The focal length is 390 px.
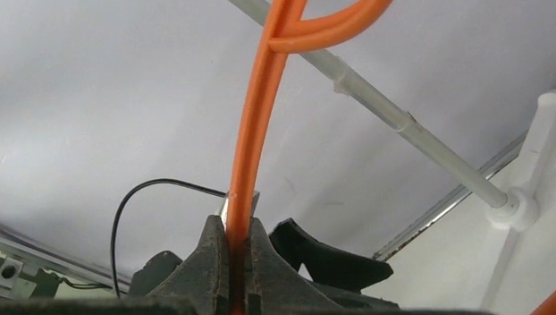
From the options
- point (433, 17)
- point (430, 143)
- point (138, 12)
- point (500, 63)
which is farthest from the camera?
point (500, 63)

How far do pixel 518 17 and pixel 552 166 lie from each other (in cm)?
21.3

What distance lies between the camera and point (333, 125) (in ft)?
2.13

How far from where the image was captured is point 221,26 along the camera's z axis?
1.795 ft

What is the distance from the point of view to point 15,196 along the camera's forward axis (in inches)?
26.42

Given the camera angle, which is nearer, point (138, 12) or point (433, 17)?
point (138, 12)

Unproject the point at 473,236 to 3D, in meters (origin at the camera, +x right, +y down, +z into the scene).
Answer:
(0.293, 0.120, 0.602)

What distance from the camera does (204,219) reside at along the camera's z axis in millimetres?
732

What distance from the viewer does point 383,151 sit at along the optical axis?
0.69 m

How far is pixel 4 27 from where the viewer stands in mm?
515

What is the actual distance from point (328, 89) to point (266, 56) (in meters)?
0.53

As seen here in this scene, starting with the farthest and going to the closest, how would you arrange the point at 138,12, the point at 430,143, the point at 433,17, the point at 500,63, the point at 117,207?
1. the point at 117,207
2. the point at 500,63
3. the point at 433,17
4. the point at 138,12
5. the point at 430,143

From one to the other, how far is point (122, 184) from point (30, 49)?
0.858 ft

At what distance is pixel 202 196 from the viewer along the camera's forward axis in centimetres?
70.3

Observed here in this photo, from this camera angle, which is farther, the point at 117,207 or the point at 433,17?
the point at 117,207

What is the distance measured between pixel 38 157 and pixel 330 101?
1.648 feet

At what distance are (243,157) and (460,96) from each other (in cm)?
61.9

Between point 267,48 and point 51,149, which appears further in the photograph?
point 51,149

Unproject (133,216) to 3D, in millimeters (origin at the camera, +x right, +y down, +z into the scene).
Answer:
(-279, 113, 717)

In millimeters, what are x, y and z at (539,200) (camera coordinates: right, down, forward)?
(355, 60, 554)

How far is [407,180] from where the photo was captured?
72.4 centimetres

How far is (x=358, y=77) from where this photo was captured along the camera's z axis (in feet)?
1.34

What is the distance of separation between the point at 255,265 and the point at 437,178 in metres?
0.70
